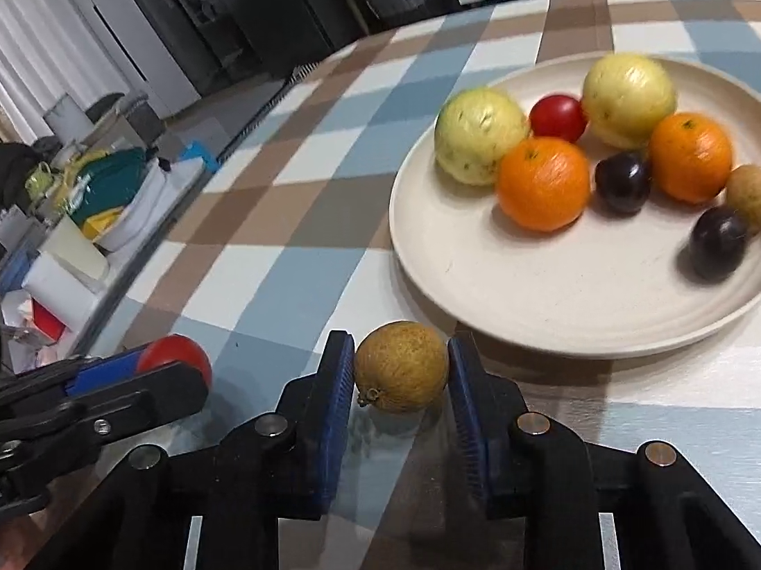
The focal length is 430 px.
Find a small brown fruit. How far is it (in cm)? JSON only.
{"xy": [750, 188], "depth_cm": 12.1}
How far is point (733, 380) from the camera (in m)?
0.107
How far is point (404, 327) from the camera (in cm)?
12.4
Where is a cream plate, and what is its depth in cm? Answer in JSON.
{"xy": [604, 288], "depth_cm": 15.3}
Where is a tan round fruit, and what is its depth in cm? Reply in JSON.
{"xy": [404, 356], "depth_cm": 11.6}
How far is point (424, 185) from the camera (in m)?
0.222
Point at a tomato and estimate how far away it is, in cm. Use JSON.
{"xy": [172, 347], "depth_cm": 14.5}
